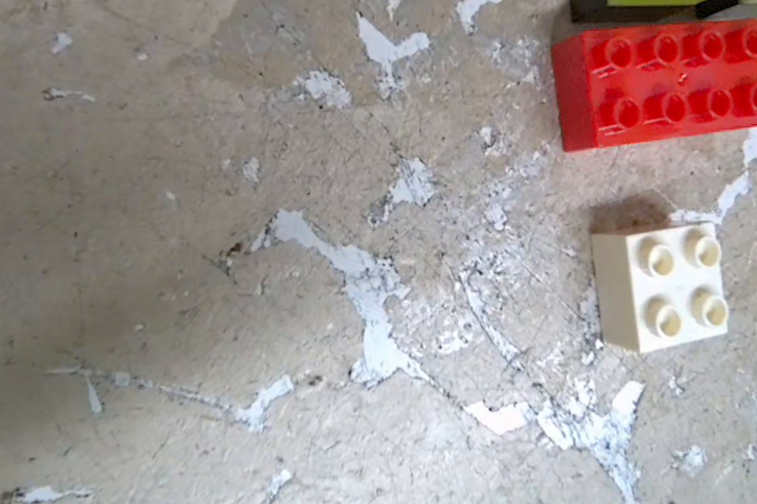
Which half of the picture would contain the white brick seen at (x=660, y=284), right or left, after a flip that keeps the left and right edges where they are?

right

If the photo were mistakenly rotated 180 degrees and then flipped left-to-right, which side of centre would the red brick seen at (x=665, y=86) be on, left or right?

right

